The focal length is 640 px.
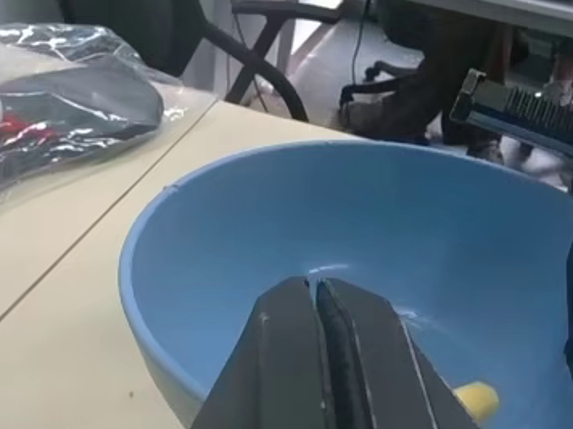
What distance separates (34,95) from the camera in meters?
0.56

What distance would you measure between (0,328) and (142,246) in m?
0.26

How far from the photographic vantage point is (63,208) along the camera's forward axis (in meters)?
0.51

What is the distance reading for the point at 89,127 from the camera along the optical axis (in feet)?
1.84

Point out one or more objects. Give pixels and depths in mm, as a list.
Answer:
- bowl (401, 245): 240 mm

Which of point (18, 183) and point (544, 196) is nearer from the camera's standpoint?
point (544, 196)

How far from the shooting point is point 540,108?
0.21 metres

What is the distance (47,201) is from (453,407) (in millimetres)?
491

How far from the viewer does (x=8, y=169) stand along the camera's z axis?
51.1cm

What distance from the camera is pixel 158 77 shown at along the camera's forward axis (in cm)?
65.9

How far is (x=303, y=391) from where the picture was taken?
63 millimetres

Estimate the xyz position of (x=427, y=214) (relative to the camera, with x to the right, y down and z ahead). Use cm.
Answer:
(5.2, 0.0, 23.8)

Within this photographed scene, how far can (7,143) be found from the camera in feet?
1.69

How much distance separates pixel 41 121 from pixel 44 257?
143 millimetres

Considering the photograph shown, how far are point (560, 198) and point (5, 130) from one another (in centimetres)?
45.0

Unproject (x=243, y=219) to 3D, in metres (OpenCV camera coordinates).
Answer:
(-0.015, 0.002, 0.227)

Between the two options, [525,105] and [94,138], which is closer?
[525,105]

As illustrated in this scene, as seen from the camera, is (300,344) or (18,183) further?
(18,183)
